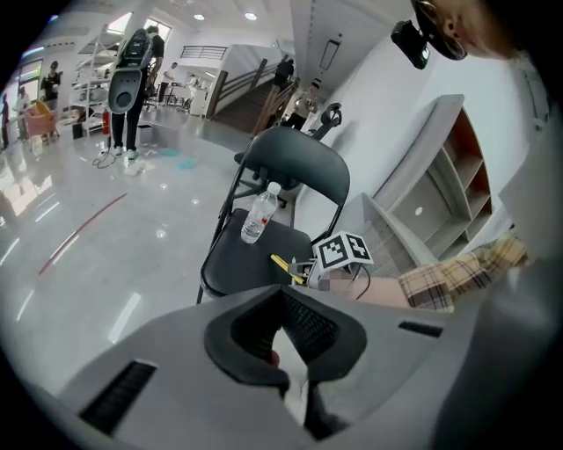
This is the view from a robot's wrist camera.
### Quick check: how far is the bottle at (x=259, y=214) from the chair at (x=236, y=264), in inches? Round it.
I'd say 7 in.

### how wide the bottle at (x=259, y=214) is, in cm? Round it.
Somewhere near 6 cm.

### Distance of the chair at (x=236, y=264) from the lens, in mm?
377 mm, roughly.

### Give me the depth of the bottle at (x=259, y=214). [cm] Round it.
Around 37 cm.

